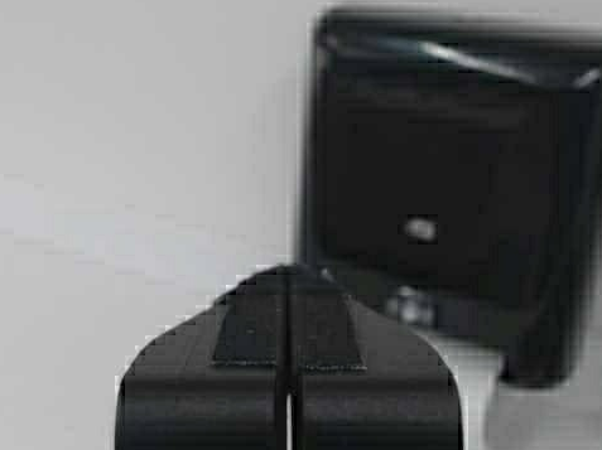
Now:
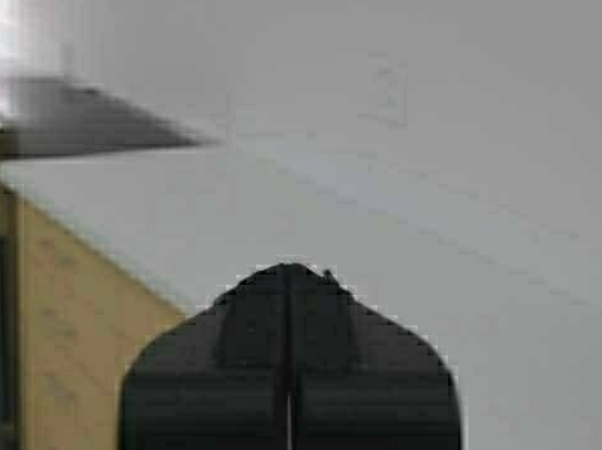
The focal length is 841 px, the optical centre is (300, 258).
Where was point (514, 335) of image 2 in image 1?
[83, 347]
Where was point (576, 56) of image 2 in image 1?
[106, 11]
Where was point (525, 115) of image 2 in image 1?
[70, 85]
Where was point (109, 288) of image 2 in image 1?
out of view
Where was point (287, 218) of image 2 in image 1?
out of view
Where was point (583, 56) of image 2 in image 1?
[113, 10]
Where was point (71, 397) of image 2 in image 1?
out of view
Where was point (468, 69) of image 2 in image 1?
out of view
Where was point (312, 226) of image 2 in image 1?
out of view
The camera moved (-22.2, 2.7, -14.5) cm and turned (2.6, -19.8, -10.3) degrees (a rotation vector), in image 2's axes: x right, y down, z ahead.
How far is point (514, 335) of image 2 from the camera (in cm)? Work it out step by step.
Same point in image 1: (83, 347)
Lens distortion: small
Corrected for the turn = (83, 347) rotated by (-2.6, 19.8, 10.3) degrees = (361, 369)
Disparity in x = 361 - 514 = -153 px
Pixels from centre = 361 - 300 = 61 px
Depth = (focal length × move right - pixels from centre × move ahead) / disparity = (841 × (-22.2) - 61 × (-14.5)) / (-153) = (-18670.2 - (-884.5)) / (-153) = -17785.7 / (-153) = 116.2 cm
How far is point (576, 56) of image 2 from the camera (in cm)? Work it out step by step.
Same point in image 1: (106, 11)
Lens distortion: small
Corrected for the turn = (106, 11) rotated by (-2.6, 19.8, 10.3) degrees = (442, 50)
Disparity in x = 442 - 576 = -134 px
Pixels from centre = 442 - 300 = 142 px
Depth = (focal length × move right - pixels from centre × move ahead) / disparity = (841 × (-22.2) - 142 × (-14.5)) / (-134) = (-18670.2 - (-2059)) / (-134) = -16611.2 / (-134) = 124.0 cm
